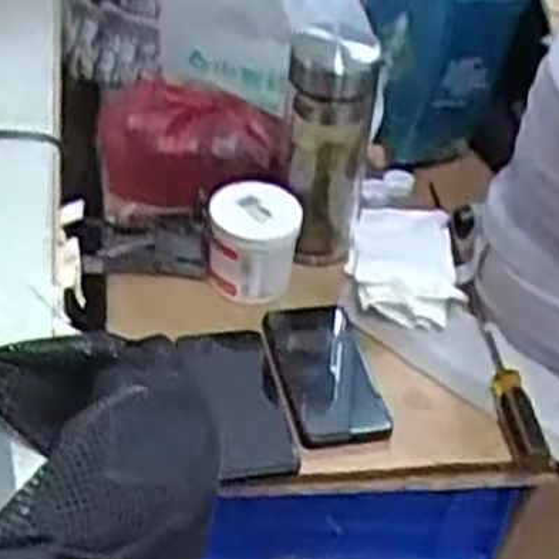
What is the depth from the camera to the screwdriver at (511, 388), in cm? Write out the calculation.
Edges: (482, 325), (539, 469)
Real span parallel to the image plane ≈ 12.9 cm
Span in the image = sqrt((539 - 482)^2 + (469 - 325)^2) = 155 px
Focal length ≈ 1090 px
Distance = focal length * real span / span in the image = 1090 * 12.9 / 155 = 90.7 cm
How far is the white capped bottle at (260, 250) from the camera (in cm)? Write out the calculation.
Edges: (254, 180), (254, 305)
Real span parallel to the image plane ≈ 11.7 cm
Span in the image = 305 - 180 = 125 px
Distance = focal length * real span / span in the image = 1090 * 11.7 / 125 = 102.0 cm
